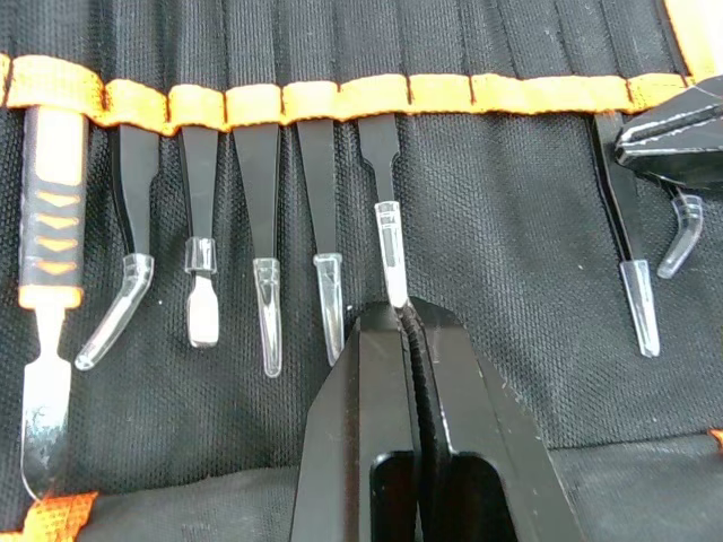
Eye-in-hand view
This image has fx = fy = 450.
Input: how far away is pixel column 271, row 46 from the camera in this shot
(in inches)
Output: 4.5 inches.
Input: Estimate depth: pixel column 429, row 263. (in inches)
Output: 4.2 inches.
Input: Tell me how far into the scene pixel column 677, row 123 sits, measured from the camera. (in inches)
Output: 4.2 inches.
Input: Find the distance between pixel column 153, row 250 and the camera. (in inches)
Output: 3.9 inches.
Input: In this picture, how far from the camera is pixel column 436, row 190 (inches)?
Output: 4.3 inches.
